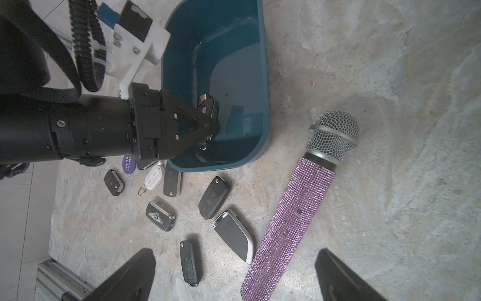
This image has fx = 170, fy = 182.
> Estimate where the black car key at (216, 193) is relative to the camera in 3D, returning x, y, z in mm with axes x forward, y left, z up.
(266, 28, -53)
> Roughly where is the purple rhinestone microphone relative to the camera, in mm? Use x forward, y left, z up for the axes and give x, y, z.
(169, -101, 26)
